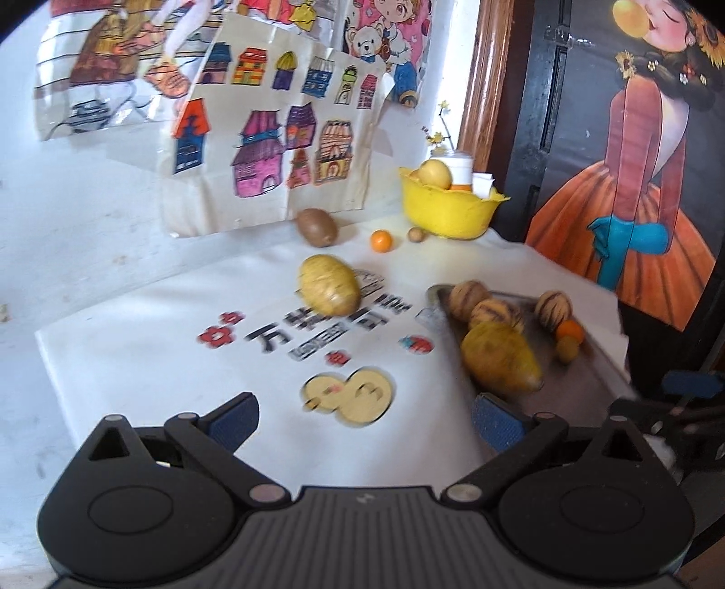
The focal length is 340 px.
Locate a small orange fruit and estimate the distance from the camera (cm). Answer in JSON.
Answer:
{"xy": [382, 240], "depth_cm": 48.3}

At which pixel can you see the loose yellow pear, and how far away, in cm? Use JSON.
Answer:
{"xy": [330, 290], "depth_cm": 29.6}

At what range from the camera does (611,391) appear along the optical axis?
273 millimetres

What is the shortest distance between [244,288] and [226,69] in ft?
0.815

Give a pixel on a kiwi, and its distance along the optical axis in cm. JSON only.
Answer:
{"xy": [317, 227], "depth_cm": 45.2}

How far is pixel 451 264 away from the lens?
0.500 meters

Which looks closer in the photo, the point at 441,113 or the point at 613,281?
the point at 441,113

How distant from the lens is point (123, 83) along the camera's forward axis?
19.4 centimetres

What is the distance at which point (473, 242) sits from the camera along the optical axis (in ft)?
2.016

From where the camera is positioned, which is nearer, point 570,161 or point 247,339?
point 247,339

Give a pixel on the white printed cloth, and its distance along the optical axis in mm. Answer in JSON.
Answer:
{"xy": [136, 345], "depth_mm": 238}

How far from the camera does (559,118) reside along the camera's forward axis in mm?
661

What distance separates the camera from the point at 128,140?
0.232 meters

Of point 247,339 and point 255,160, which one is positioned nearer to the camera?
point 247,339

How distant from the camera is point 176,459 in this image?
80mm

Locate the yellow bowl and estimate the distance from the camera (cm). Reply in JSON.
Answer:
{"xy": [449, 213], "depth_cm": 55.0}

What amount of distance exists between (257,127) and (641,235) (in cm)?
93.1

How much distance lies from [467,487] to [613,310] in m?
0.582

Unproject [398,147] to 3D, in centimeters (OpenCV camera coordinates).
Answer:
(6.5, -33.1, 60.1)

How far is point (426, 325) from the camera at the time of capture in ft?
1.124

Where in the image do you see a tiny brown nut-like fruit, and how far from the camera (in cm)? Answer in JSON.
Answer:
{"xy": [416, 235], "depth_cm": 55.2}

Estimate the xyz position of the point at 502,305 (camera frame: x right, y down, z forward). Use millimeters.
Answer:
(129, -9, 298)

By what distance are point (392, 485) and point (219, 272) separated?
303mm
